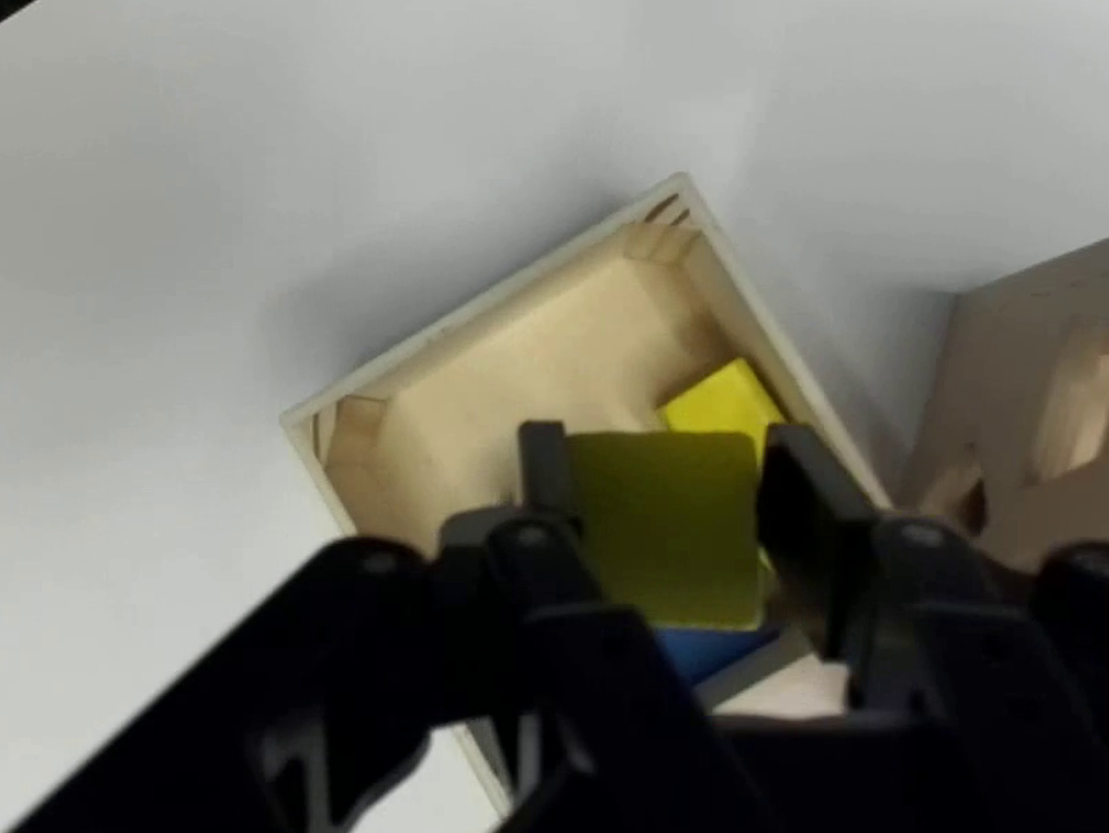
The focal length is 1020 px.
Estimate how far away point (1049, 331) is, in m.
0.25
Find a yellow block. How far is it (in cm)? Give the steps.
Pixel: (669, 535)
Endpoints: (663, 430), (672, 627)
Span in the image = sqrt((672 - 663)^2 + (627 - 430)^2) = 197 px
True span ≈ 3.2 cm
Depth = focal length * true span / span in the image = 1020 * 3.2 / 197 = 16.6 cm
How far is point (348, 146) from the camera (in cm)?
35.6
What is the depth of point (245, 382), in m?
0.36
